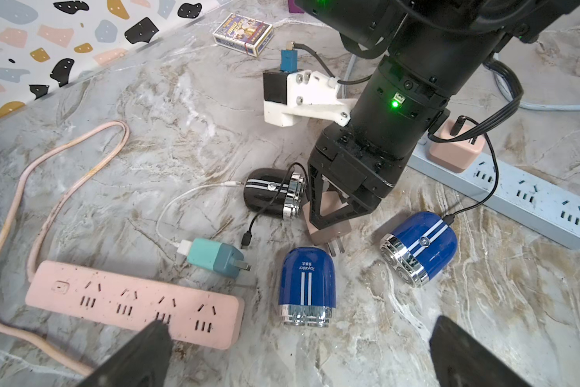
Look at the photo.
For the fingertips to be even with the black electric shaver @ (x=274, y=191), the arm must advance 0.198 metres.
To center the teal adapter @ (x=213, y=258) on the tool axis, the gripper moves 0.085 metres left and 0.093 metres down.
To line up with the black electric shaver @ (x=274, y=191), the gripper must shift left.
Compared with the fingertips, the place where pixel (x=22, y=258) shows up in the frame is higher.
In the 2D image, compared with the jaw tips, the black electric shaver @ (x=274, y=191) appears higher.
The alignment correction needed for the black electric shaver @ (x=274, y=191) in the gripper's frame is 0.028 metres left and 0.055 metres down.
